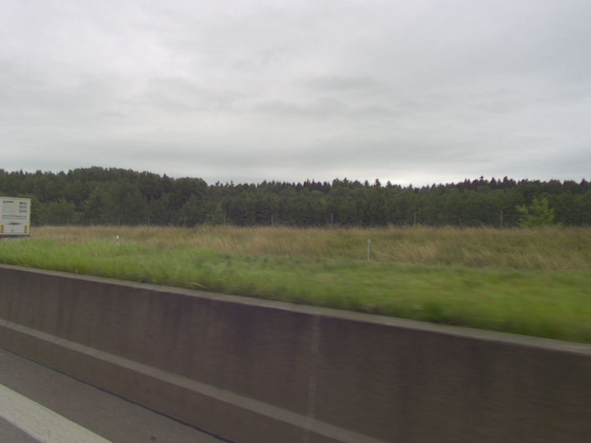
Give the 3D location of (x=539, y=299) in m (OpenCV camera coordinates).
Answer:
(1.63, 0.51, 3.45)

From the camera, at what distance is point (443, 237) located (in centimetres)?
2856

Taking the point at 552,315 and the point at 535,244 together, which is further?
the point at 535,244

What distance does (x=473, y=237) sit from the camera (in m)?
27.3

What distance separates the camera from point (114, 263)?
21.9 feet

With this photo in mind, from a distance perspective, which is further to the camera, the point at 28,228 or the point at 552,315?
the point at 28,228

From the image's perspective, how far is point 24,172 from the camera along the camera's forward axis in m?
32.5

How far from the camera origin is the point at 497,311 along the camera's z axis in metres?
2.80

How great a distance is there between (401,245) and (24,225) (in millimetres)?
26597

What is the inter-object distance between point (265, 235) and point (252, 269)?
2890 cm

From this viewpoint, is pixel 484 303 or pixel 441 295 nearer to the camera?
pixel 484 303

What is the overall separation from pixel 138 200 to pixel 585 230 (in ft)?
175

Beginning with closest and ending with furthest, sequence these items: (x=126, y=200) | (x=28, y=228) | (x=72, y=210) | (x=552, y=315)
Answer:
(x=552, y=315), (x=28, y=228), (x=126, y=200), (x=72, y=210)

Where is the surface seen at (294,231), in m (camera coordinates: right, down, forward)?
(-0.19, 0.69, 34.81)

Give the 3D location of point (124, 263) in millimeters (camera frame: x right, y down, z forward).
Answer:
(-2524, 608, 6664)

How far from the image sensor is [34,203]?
3333cm

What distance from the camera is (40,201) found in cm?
3365

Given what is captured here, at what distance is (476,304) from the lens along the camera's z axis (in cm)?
306

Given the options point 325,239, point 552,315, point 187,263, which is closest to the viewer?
point 552,315

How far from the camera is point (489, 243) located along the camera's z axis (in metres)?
26.0

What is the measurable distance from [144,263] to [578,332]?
5289mm

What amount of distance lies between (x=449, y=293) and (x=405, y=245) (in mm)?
25110

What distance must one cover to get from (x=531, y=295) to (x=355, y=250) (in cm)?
2534
